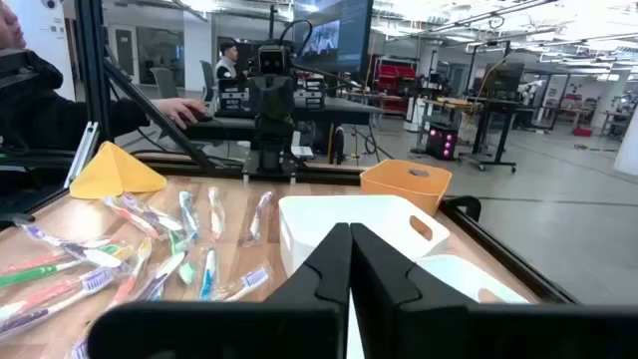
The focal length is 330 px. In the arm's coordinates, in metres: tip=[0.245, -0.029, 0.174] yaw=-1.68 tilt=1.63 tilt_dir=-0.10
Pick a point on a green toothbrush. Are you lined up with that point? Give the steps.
Green toothbrush: at (36, 273)
Spot straight below the gripper: below the picture
Error right in the picture: about -0.311 m
Error up in the picture: about 0.214 m
Picture right, in the arm's axes = (cos(yaw), sin(yaw)) = (cos(-1.68), sin(-1.68)) = (-0.109, -0.994)
Picture up, in the arm's axes = (-sin(yaw), cos(yaw)) = (0.994, -0.109)
Move = error right * picture right + error up * picture up = -0.311 * (-0.109, -0.994) + 0.214 * (0.994, -0.109) = (0.247, 0.286) m
Goal = tip + move = (0.245, -0.029) + (0.247, 0.286) = (0.492, 0.257) m
Length of the move = sqrt(0.247^2 + 0.286^2) = 0.378 m
Lined up (within 0.02 m)? 0.378 >= 0.02, so no
